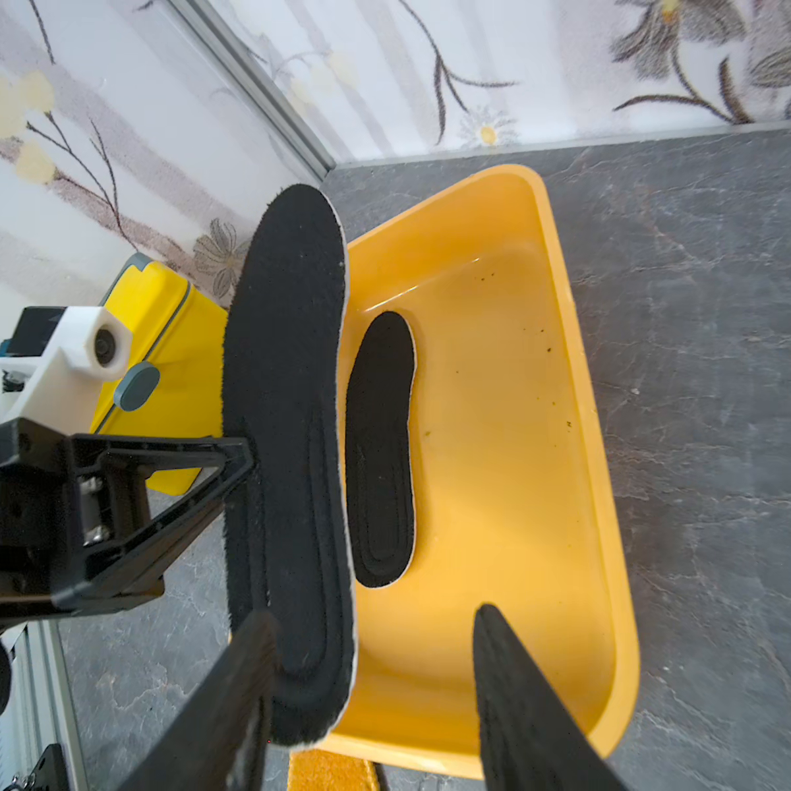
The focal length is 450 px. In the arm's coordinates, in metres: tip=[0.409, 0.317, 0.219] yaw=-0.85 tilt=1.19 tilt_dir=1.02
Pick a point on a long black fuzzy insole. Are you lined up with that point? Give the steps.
Long black fuzzy insole: pixel (284, 410)
Going straight down, the gripper lands at: (602, 692)
Offset right in the image ≈ -0.071 m
Offset up in the image ≈ 0.096 m
Image right, in the arm's axes = (cos(yaw), sin(yaw)) = (cos(-0.85), sin(-0.85)) = (0.660, -0.751)
Image up, in the arm's axes = (-sin(yaw), cos(yaw)) = (0.751, 0.660)
Move = offset right * image right + offset up * image up = -0.071 * (0.660, -0.751) + 0.096 * (0.751, 0.660) = (0.025, 0.117) m
New position = tip + move = (0.409, 0.317) + (0.025, 0.117) = (0.434, 0.434) m
Length of the move = sqrt(0.025^2 + 0.117^2) = 0.120 m
Lined up (within 0.02 m)? 0.120 >= 0.02, so no
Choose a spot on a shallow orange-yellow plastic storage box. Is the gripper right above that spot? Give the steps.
Shallow orange-yellow plastic storage box: pixel (559, 289)
Going straight down, the gripper lands at: (602, 692)
Offset right in the image ≈ 0.046 m (as if seen from straight overhead; perspective puts the point's pixel left of the landing spot)
Offset up in the image ≈ 0.179 m
Image right, in the arm's axes = (cos(yaw), sin(yaw)) = (cos(-0.85), sin(-0.85)) = (0.660, -0.751)
Image up, in the arm's axes = (-sin(yaw), cos(yaw)) = (0.751, 0.660)
Move = offset right * image right + offset up * image up = 0.046 * (0.660, -0.751) + 0.179 * (0.751, 0.660) = (0.165, 0.084) m
New position = tip + move = (0.409, 0.317) + (0.165, 0.084) = (0.574, 0.401) m
Length of the move = sqrt(0.165^2 + 0.084^2) = 0.185 m
Lined up (within 0.02 m)? 0.185 >= 0.02, so no
